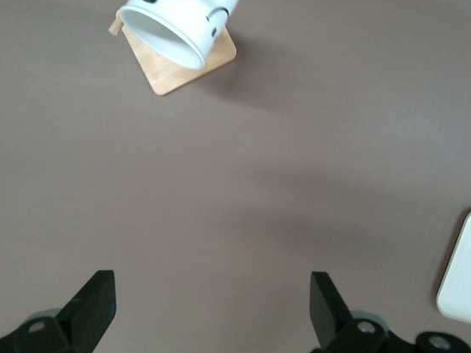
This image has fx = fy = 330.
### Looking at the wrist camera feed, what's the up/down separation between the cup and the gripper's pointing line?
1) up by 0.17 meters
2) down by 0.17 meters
1)

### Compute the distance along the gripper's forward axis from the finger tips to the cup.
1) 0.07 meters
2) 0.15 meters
2)

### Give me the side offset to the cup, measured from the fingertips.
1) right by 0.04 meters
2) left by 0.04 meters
2)

